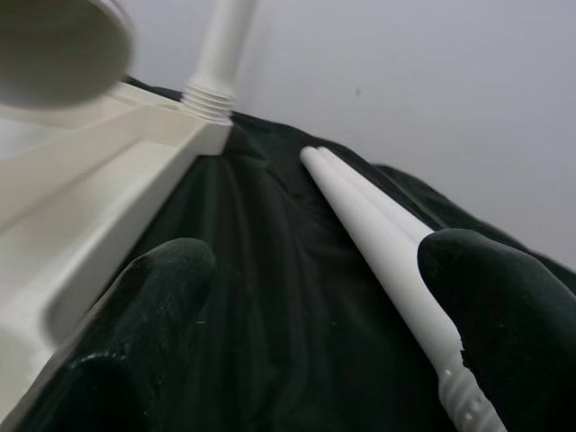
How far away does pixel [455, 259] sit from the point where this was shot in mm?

About 86 millimetres.

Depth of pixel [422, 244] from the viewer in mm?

Depth: 97 millimetres.

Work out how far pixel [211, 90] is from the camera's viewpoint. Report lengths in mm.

Estimated at 420 millimetres.

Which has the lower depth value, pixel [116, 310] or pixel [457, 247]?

The nearer one is pixel [116, 310].

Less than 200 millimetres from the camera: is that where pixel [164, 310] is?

Yep.

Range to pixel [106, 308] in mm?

Looks like 66 millimetres.

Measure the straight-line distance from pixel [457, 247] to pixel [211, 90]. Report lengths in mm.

About 386 millimetres.

